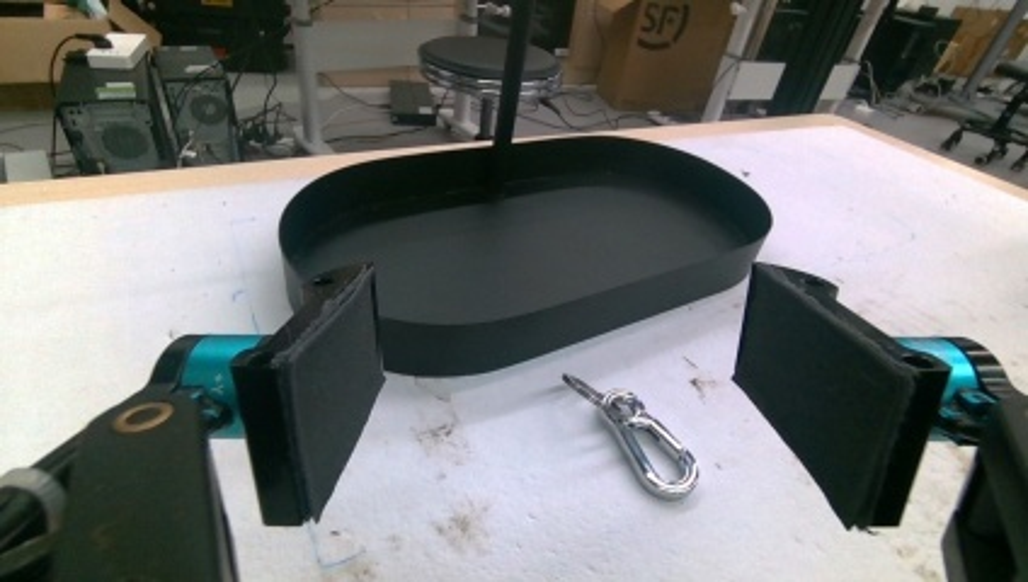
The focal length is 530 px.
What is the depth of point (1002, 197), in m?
0.49
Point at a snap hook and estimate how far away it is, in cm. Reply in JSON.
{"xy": [636, 440], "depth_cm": 21.2}
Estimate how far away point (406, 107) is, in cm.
215.3
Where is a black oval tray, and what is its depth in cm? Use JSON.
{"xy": [522, 275], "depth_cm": 29.1}
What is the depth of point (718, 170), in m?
0.37
